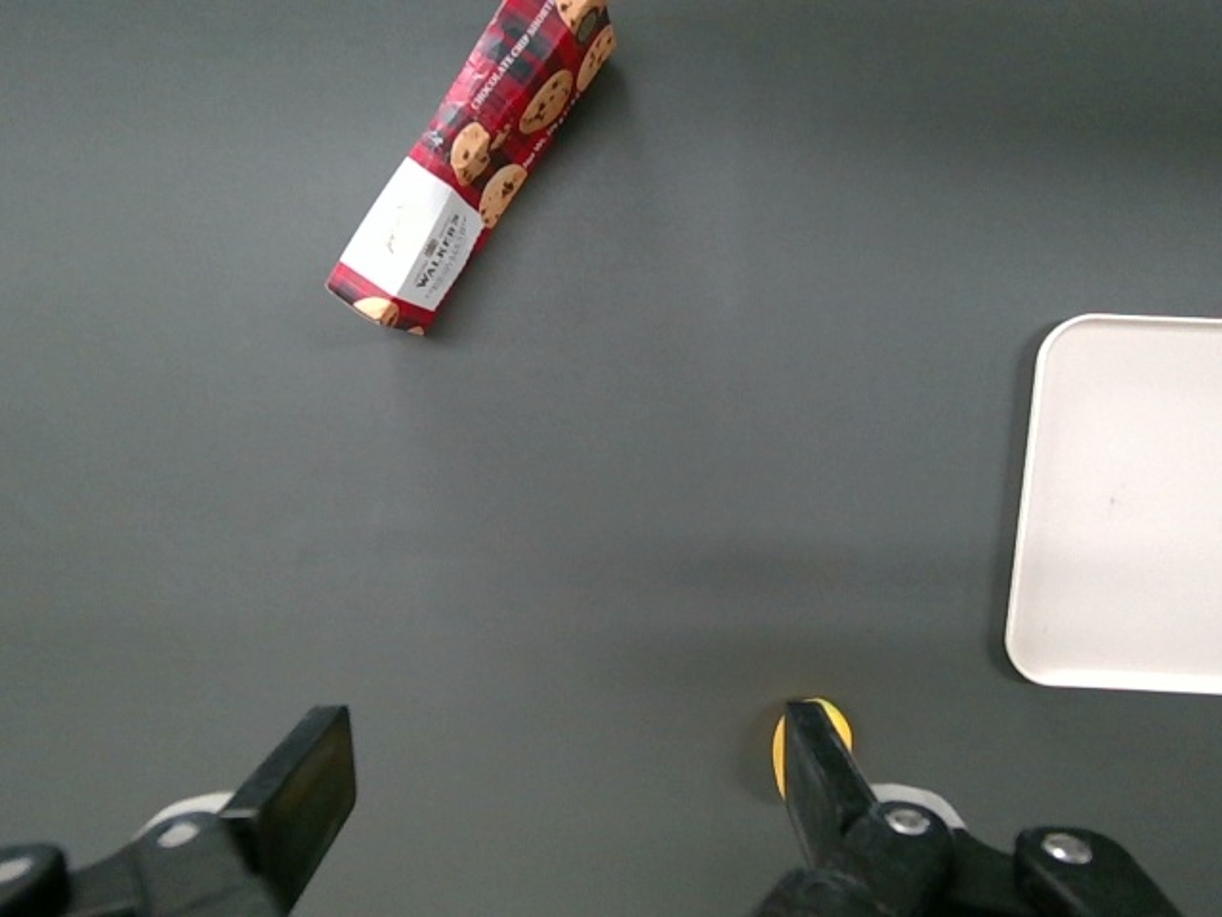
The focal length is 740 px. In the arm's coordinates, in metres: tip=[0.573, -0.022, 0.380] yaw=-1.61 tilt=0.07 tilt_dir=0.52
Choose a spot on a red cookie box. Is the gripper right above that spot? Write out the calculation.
Red cookie box: at (478, 159)
Spot straight below the gripper: (616, 487)
Error right in the picture ≈ -0.078 m
Error up in the picture ≈ 0.207 m
Picture right, in the arm's axes = (cos(yaw), sin(yaw)) = (cos(-1.61), sin(-1.61)) = (-0.039, -0.999)
Picture up, in the arm's axes = (-sin(yaw), cos(yaw)) = (0.999, -0.039)
Move = error right * picture right + error up * picture up = -0.078 * (-0.039, -0.999) + 0.207 * (0.999, -0.039) = (0.210, 0.070) m
Target = tip + move = (0.573, -0.022) + (0.210, 0.070) = (0.783, 0.048) m
Distance to move = sqrt(0.210^2 + 0.070^2) = 0.221 m
Lined up (within 0.02 m)? 0.221 >= 0.02, so no
